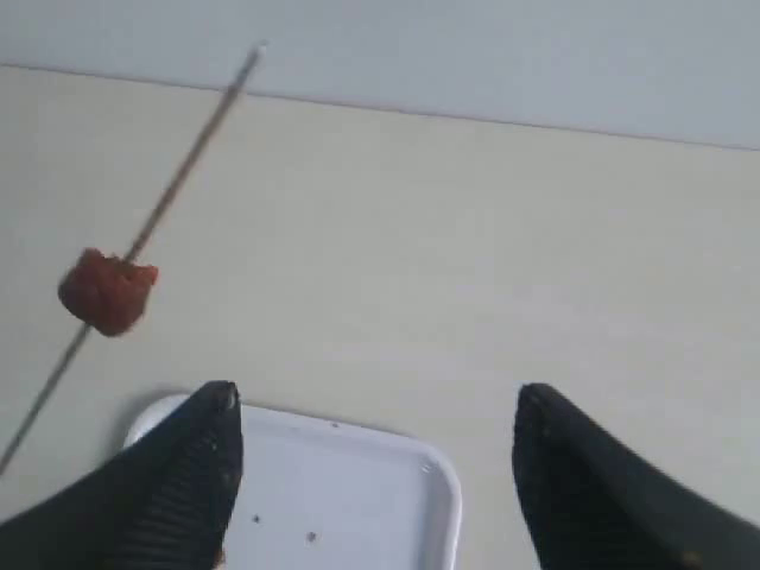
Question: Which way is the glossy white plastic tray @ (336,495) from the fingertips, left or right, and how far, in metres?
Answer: Left: 0.021 metres

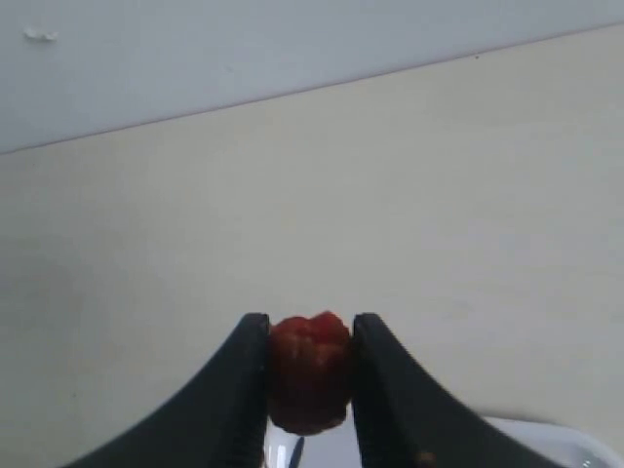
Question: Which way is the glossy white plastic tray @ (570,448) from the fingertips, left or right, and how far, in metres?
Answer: Right: 0.124 metres

